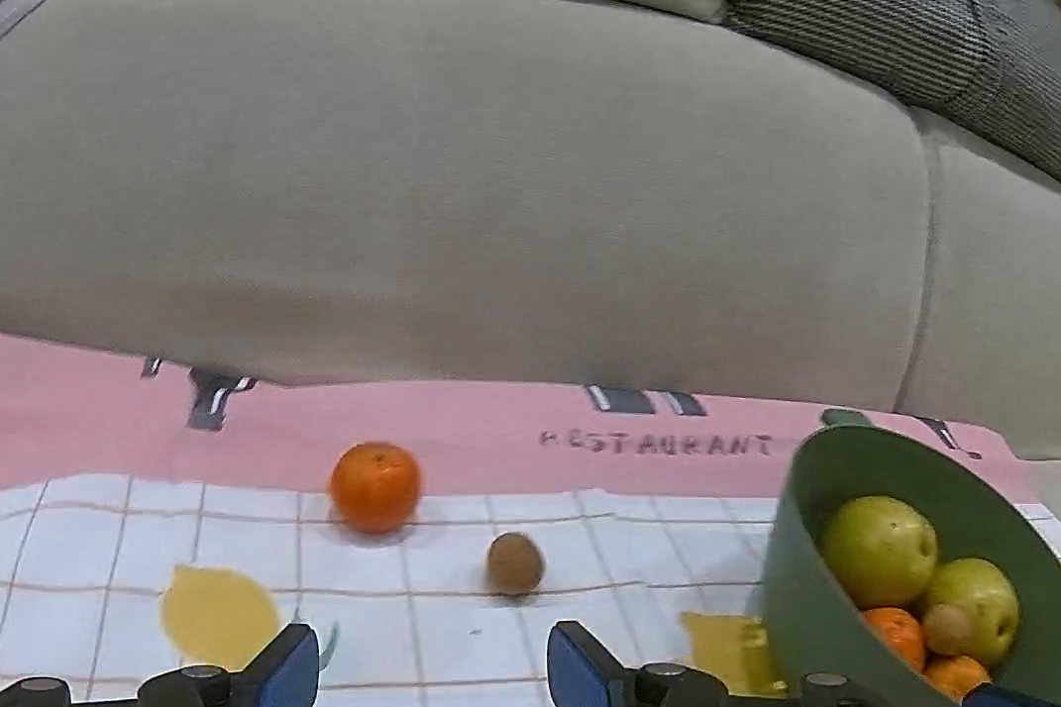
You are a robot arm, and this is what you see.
Which way should the patterned cloth at [32, 555] slide to reach the farther side edge of the photo, left or right? right
If the camera pans right, will the patterned cloth at [32, 555] drift toward the middle of the frame? no
If the image is split into two equal columns numbered 0 and 1 from the left, which holds the green bowl at [1023, 555], column 1 or column 0? column 1
